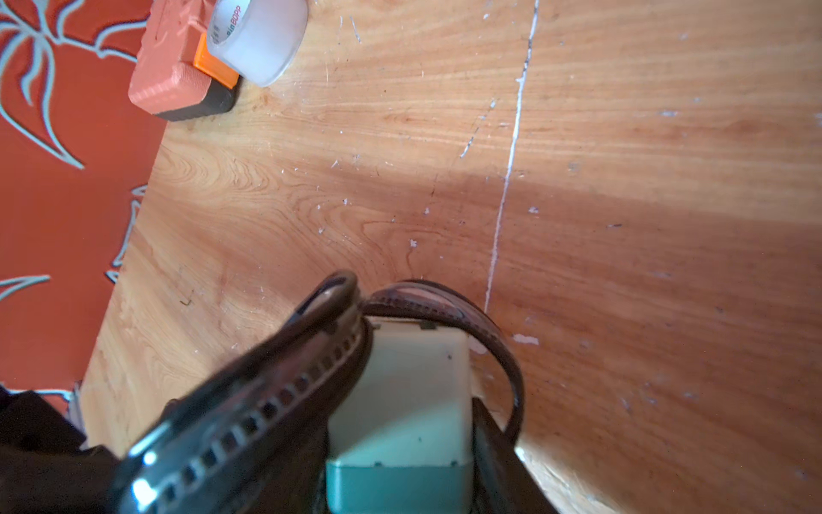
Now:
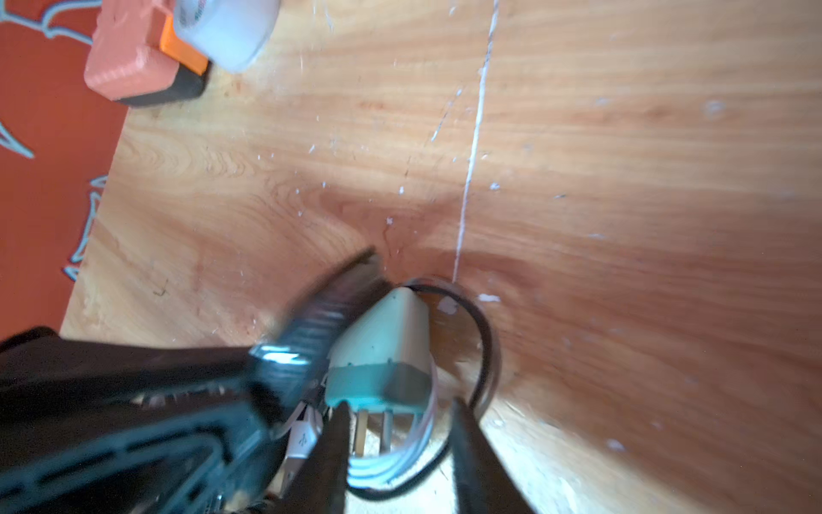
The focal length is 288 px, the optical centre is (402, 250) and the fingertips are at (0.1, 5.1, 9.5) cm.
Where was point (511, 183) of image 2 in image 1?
[554, 208]
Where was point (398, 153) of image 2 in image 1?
[425, 170]
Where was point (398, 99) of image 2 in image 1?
[426, 112]
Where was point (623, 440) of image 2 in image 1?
out of view
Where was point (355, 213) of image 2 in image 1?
[377, 234]
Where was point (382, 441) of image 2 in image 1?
out of view
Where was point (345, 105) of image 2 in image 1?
[369, 119]
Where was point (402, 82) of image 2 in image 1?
[430, 94]
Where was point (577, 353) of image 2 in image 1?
[638, 418]
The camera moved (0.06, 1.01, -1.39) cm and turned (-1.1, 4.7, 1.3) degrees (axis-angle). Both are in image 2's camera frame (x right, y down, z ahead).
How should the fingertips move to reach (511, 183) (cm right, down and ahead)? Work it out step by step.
In image 1: (554, 208)
Lens distortion: small, but non-square pixels can throw off triangulation
Depth by eye: about 14.5 cm
Right of the camera: about 5.5 cm
Down from the camera: about -3.1 cm
Offset = (right, down, depth) - fingertips = (5.5, -3.1, 14.5) - (0.1, 5.1, 9.5) = (5.4, -8.2, 5.0) cm
Would closing now pinch that exact spot? no
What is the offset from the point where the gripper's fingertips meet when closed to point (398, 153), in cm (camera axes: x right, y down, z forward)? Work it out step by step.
In image 1: (425, 170)
Lens distortion: small, but non-square pixels can throw off triangulation
Depth by eye: about 18.2 cm
Right of the camera: about -0.2 cm
Down from the camera: about -5.8 cm
Offset = (right, down, depth) - fingertips = (-0.2, -5.8, 18.2) - (0.1, 5.1, 9.5) = (-0.3, -10.9, 8.7) cm
Would closing now pinch that exact spot? no
